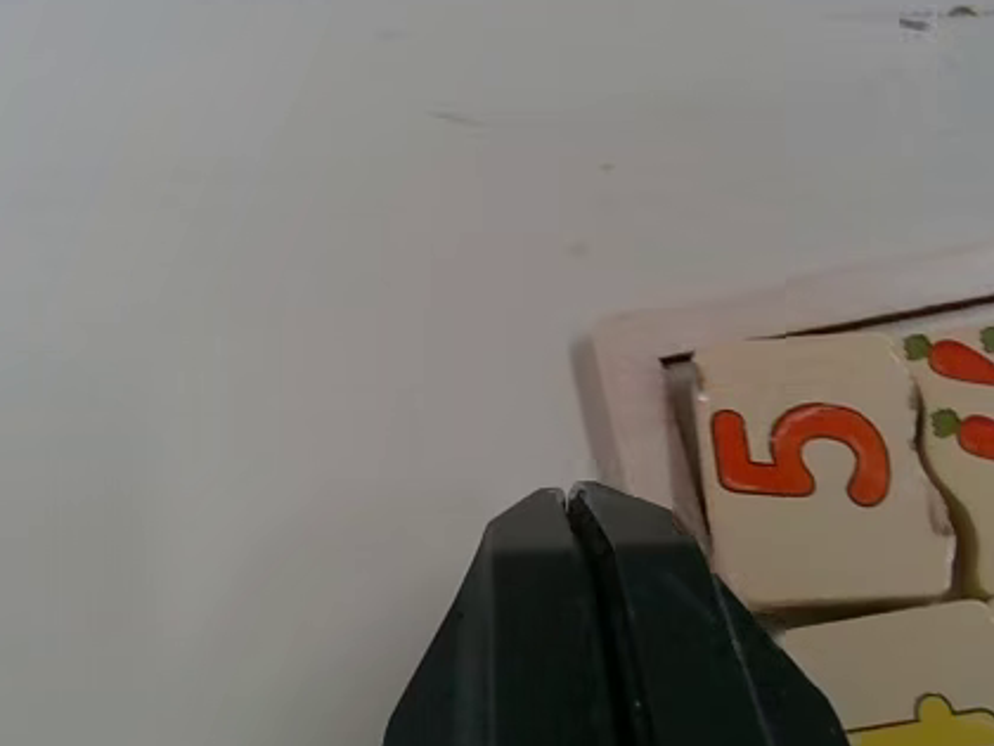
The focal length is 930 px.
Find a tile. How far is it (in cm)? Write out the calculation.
Location: (805, 420)
Endpoints: (705, 485), (919, 463)
Apparent span = √((919 - 705)² + (485 - 463)²) = 215 px
Real span ≈ 2.7 cm
Distance = focal length · real span / apparent span = 930 · 2.7 / 215 = 11.7 cm
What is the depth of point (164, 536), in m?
0.125
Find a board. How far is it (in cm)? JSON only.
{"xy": [964, 491], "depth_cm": 11.4}
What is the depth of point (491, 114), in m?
0.153
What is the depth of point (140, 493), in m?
0.128
